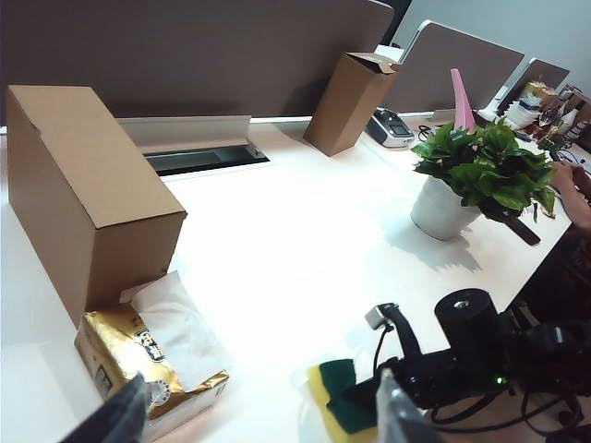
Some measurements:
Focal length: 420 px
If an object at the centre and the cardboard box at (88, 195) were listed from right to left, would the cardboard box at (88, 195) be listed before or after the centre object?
after
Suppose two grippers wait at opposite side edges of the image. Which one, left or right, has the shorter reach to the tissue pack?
left
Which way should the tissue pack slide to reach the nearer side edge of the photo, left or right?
left
